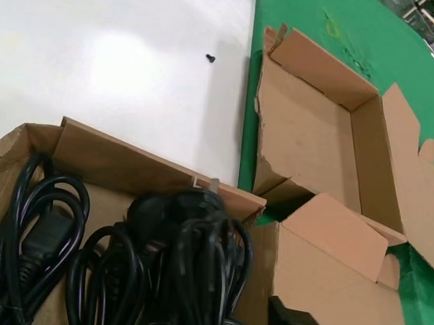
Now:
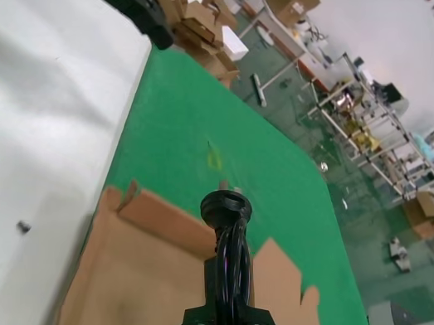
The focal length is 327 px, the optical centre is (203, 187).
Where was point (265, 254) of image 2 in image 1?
[391, 96]
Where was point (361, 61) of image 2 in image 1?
out of view
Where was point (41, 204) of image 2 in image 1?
[216, 45]
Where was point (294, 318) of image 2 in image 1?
[414, 159]
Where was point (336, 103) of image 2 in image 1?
out of view
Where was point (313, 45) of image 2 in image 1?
out of view
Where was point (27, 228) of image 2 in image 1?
[213, 59]
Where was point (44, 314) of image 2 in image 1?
[236, 115]
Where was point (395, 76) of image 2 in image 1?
out of view
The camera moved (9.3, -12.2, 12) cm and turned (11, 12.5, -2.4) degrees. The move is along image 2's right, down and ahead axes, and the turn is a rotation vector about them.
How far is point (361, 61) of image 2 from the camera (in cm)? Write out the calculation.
In image 1: out of view, so can't triangulate
Estimated depth ≈ 403.9 cm
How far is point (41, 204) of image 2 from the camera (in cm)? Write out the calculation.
In image 1: (216, 45)
Lens distortion: small
With the camera's turn undone = (216, 45) rotated by (-11, -12.5, 2.4) degrees = (150, 113)
Disparity in x = 150 − 41 = 109 px
Pixels from centre = 150 − 203 = -53 px
Depth = (focal length × move right − pixels from centre × move ahead) / disparity = (327 × 9.3 − (-53) × 12) / 109 = (3041.1 − (-636)) / 109 = 3677.1 / 109 = 33.7 cm
